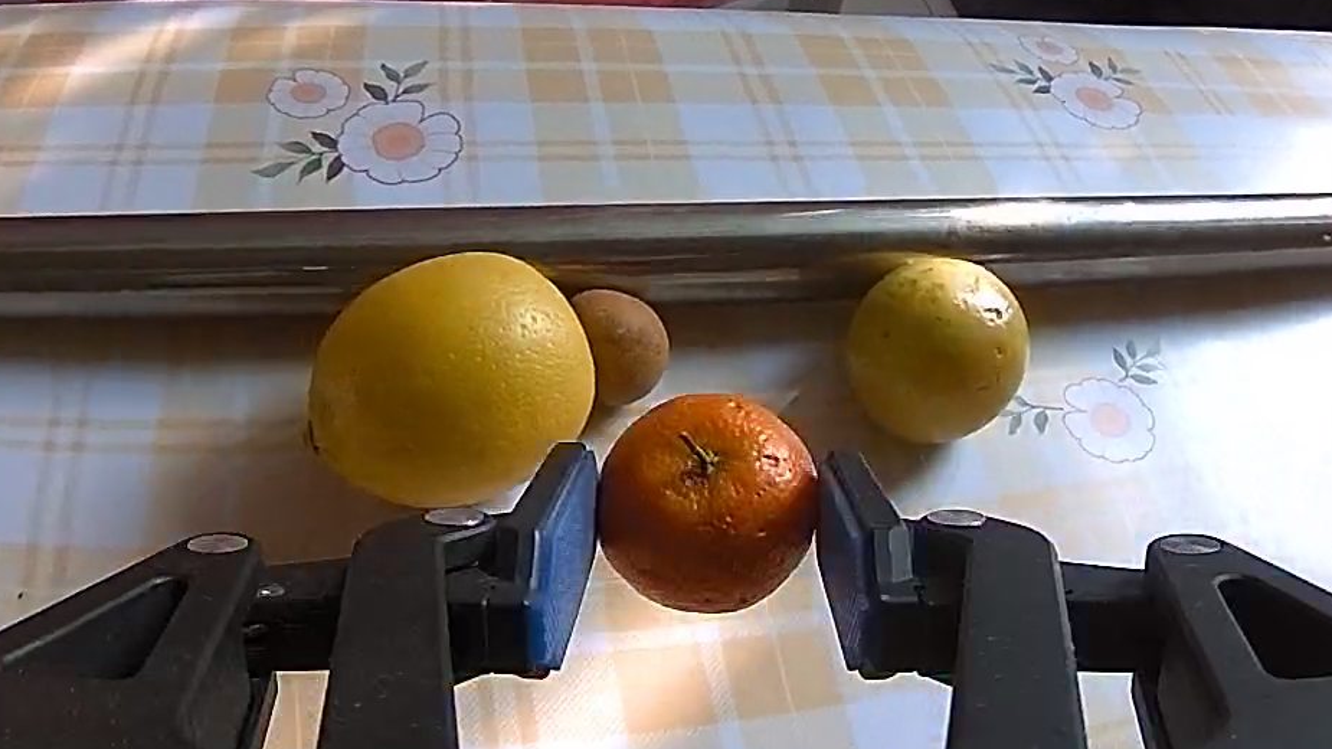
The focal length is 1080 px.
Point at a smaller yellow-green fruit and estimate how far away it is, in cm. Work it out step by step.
Position in the image: (938, 347)
Opposite edges: (868, 418), (1003, 283)
Size in the image = sqrt((1003 - 868)^2 + (418 - 283)^2) = 191 px
Real size ≈ 4.8 cm
Distance = focal length * real size / size in the image = 1080 * 4.8 / 191 = 27.1 cm
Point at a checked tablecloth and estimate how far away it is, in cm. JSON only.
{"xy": [2, 481], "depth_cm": 21.4}
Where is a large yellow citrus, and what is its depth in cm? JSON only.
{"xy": [451, 373], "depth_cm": 21.2}
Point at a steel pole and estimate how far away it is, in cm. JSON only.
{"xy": [722, 236], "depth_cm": 28.0}
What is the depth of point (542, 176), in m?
0.324
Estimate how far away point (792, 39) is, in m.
0.406
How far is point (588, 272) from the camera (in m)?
0.270
